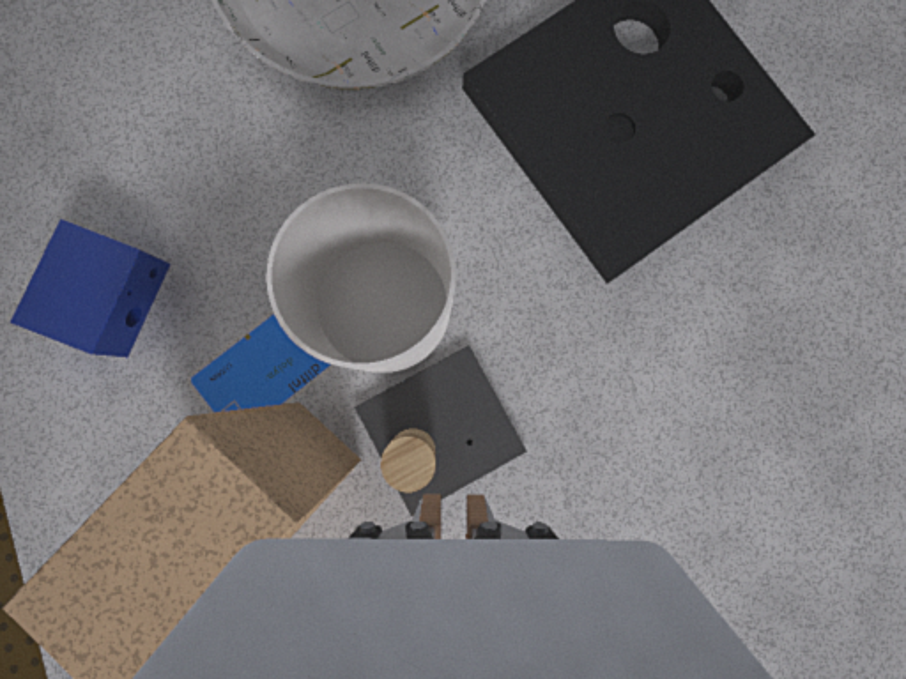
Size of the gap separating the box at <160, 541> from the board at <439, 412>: 13 millimeters
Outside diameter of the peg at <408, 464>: 32 millimeters
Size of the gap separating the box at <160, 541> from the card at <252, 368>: 7 millimeters
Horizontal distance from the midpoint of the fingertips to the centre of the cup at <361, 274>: 113 millimeters
